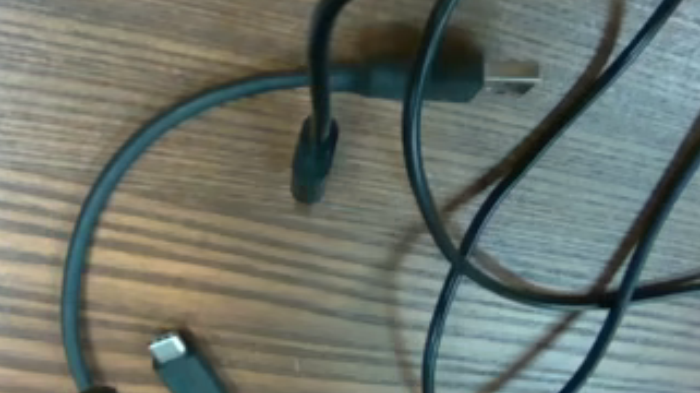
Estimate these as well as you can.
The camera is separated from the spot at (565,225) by 7.7 inches.
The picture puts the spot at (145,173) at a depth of 6.3 inches.
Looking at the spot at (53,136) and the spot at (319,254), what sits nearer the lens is the spot at (53,136).
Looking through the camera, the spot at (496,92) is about 6.7 inches away.
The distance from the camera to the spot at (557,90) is 6.8 inches.
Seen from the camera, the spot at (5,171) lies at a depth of 6.0 inches.
